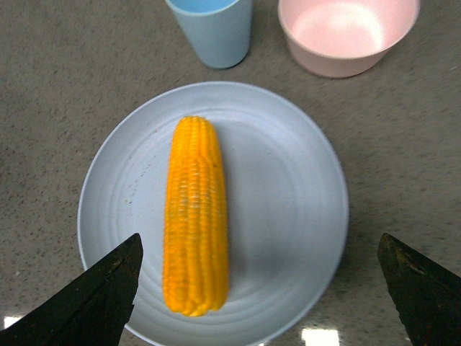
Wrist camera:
For the jaws to point directly at the corn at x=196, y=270, the camera frame direction is down.
The gap between the jaw tips and the plate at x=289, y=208 is about 6 inches.
To grasp the corn, the jaws have to slide left.
